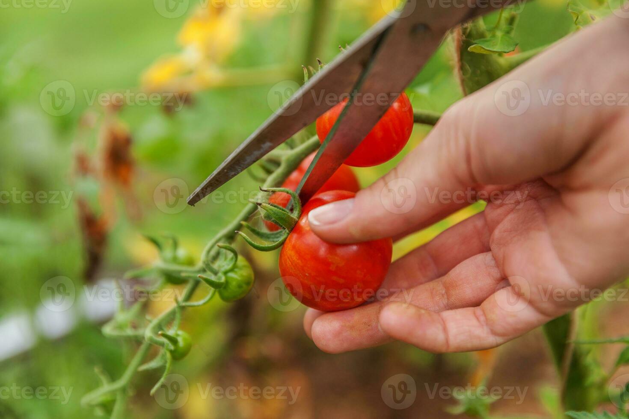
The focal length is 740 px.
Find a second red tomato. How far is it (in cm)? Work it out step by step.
Pixel: (378, 136)
Endpoints: (320, 140), (412, 128)
Apparent size = √((412 − 320)² + (140 − 128)²) = 93 px
Actual size ≈ 3.4 cm
Depth = focal length × actual size ÷ apparent size = 740 × 3.4 ÷ 93 = 27.1 cm
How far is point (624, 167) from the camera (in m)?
0.256
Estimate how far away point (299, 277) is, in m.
0.280
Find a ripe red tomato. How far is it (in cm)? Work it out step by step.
Pixel: (332, 264)
Endpoints: (286, 242), (378, 286)
Apparent size = √((378 − 286)² + (286 − 242)²) = 102 px
Actual size ≈ 3.9 cm
Depth = focal length × actual size ÷ apparent size = 740 × 3.9 ÷ 102 = 28.3 cm
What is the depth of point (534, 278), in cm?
28.2
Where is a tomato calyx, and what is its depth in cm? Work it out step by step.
Pixel: (277, 219)
Endpoints: (254, 248), (295, 193)
Apparent size = √((295 − 254)² + (248 − 193)²) = 69 px
Actual size ≈ 2.6 cm
Depth = focal length × actual size ÷ apparent size = 740 × 2.6 ÷ 69 = 27.9 cm
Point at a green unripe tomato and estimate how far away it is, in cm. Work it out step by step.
Pixel: (237, 281)
Endpoints: (226, 301), (247, 262)
Apparent size = √((247 − 226)² + (301 − 262)²) = 44 px
Actual size ≈ 1.7 cm
Depth = focal length × actual size ÷ apparent size = 740 × 1.7 ÷ 44 = 28.6 cm
